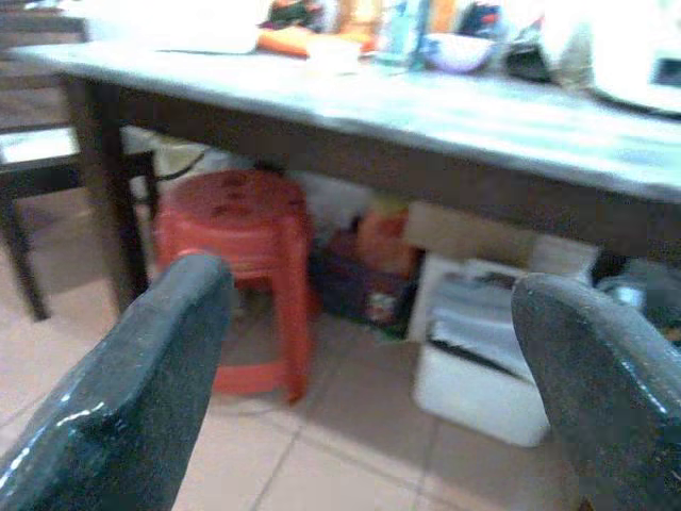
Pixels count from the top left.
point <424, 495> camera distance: 33.7 in.
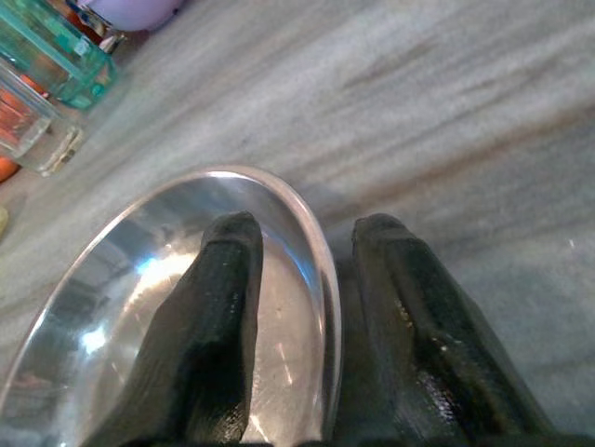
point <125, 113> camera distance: 13.8 in.
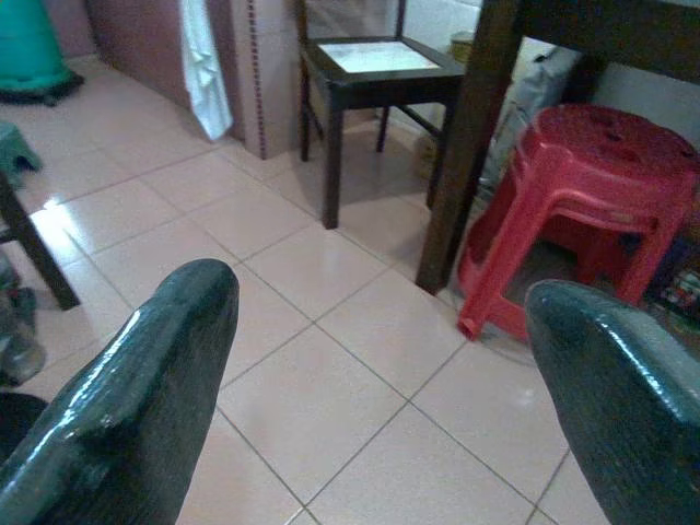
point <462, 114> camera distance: 32.2 in.
